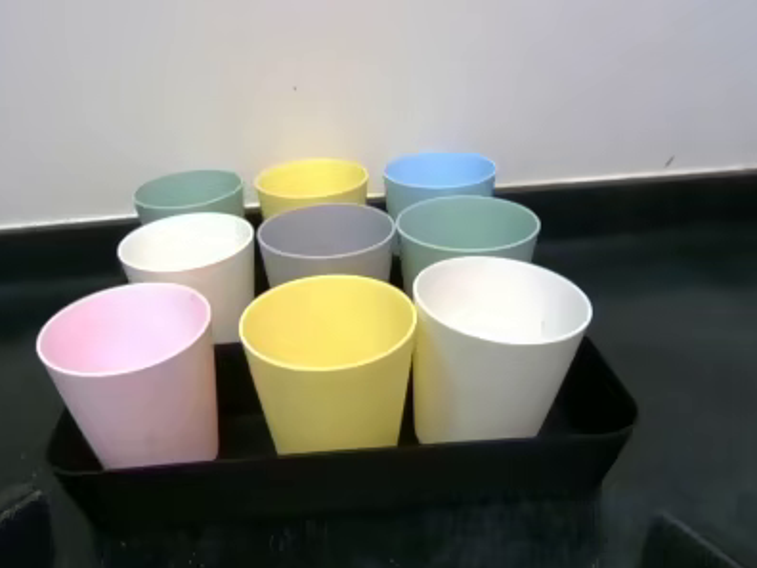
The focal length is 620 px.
If this photo were mirrored horizontally, would the pink cup near x=125, y=343 appear to the left or right of the yellow cup near x=329, y=326?
A) right
B) left

A

In the picture, if the white cup near x=503, y=312 slid a little to the left, would the sideways gap between the white cup near x=503, y=312 and the yellow cup near x=329, y=326 widen?
A) yes
B) no

B

A horizontal scan of the image sees the pink cup near x=125, y=343 before the white cup near x=503, y=312. At which edge, left or right, does the scan finish?
A) right
B) left

A

Scanning the photo from its right edge to its left, does the centre come before or after the black tray near x=257, y=484?
A) after
B) before

B

